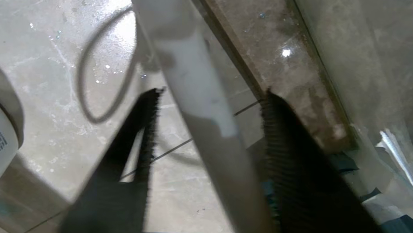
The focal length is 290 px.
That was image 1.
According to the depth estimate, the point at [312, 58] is nineteen centimetres from the camera.
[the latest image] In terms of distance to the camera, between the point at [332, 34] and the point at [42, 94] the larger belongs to the point at [42, 94].
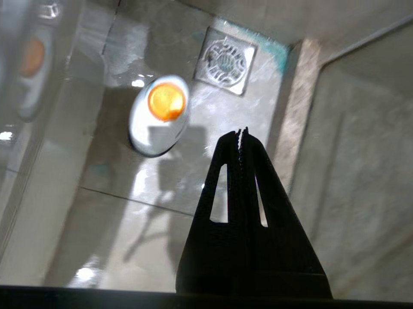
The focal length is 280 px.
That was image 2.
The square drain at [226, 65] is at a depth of fifty-three centimetres.
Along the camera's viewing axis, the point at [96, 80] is forty-nine centimetres out.
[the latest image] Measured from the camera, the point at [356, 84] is fifty-six centimetres away.
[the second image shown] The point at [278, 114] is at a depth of fifty-four centimetres.
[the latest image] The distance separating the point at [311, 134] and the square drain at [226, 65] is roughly twenty-one centimetres.
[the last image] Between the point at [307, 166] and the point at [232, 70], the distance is twenty-three centimetres.
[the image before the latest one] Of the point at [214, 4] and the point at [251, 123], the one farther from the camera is the point at [251, 123].
